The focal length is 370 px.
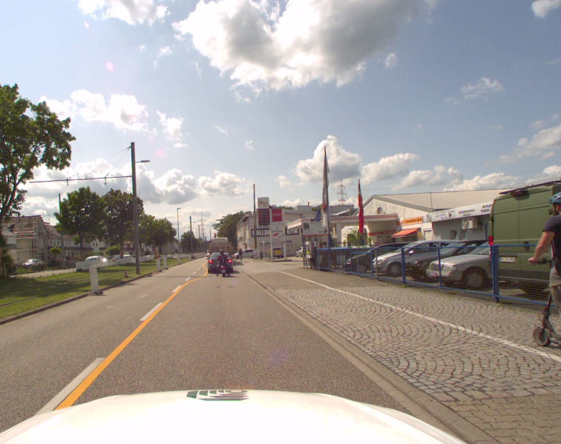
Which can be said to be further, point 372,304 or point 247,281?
point 247,281

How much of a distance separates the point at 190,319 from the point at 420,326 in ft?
14.7

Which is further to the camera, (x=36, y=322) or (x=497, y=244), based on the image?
(x=497, y=244)

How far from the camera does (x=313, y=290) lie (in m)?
13.1

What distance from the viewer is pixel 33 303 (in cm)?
1136

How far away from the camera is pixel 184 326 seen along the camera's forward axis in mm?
7184

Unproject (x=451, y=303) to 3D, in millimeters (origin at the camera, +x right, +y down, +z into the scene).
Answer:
(3752, 1852, 9170)

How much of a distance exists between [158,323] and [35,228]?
68128mm

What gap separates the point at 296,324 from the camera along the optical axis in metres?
7.59

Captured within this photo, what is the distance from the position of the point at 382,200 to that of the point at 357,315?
4806 centimetres

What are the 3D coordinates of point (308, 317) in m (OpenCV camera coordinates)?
(0.54, 2.07, 8.24)

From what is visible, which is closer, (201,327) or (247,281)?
(201,327)

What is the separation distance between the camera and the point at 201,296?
1229 centimetres

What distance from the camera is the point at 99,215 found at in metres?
39.6

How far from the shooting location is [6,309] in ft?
33.7

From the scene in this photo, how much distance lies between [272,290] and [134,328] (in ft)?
25.1

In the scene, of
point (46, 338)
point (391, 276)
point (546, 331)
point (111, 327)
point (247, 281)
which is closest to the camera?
point (546, 331)

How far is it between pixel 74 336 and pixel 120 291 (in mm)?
9072

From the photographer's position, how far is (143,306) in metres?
9.90

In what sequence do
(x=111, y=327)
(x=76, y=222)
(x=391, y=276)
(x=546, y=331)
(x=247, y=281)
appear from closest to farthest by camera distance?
(x=546, y=331)
(x=111, y=327)
(x=391, y=276)
(x=247, y=281)
(x=76, y=222)

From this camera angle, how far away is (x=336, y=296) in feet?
36.7

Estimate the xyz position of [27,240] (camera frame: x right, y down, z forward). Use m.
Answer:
(-44.96, 3.05, 59.07)

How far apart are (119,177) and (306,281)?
58.8 feet
